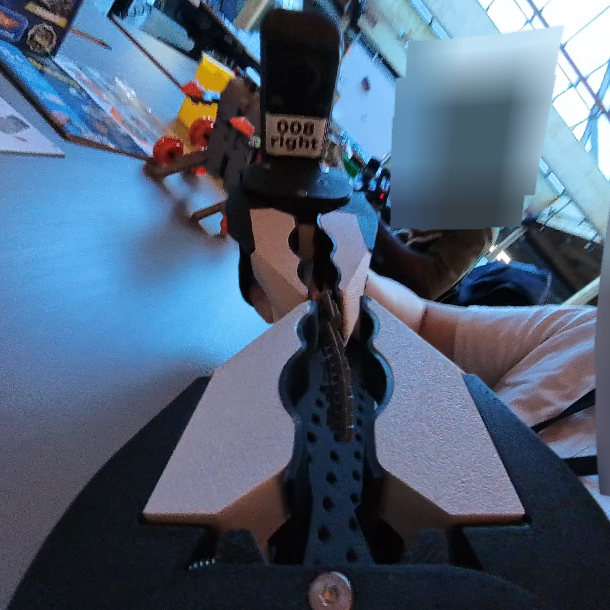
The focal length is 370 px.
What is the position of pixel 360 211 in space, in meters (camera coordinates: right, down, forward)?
(0.037, -0.059, 0.243)

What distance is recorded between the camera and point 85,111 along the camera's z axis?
0.431m

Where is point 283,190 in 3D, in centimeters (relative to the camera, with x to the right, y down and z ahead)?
(-1.1, -7.0, 24.1)

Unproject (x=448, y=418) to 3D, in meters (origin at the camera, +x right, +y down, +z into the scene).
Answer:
(0.032, 0.025, 0.077)

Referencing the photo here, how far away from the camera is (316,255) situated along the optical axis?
9.16 inches

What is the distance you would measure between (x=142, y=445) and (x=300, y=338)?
0.162ft

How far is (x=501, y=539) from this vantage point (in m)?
0.054

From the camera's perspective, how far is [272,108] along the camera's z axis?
0.798 feet

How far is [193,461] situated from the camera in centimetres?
7.4

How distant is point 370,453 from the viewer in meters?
0.071

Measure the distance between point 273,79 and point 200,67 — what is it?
0.482m

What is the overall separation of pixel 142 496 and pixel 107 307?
0.700ft

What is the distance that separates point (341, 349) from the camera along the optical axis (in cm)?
15.5

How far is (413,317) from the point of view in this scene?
461 mm

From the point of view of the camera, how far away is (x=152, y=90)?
2.224 feet
